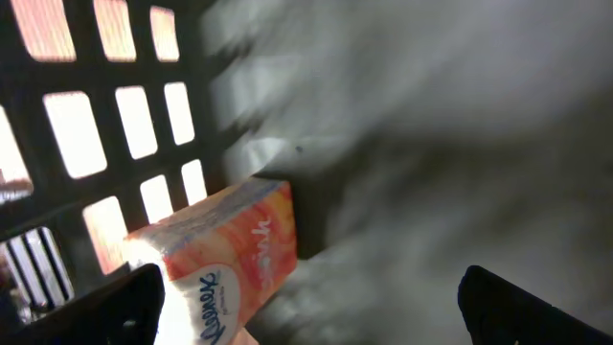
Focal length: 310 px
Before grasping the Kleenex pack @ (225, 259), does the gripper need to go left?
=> yes
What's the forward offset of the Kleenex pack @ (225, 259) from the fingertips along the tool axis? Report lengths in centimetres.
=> About 2.1 centimetres, forward only.
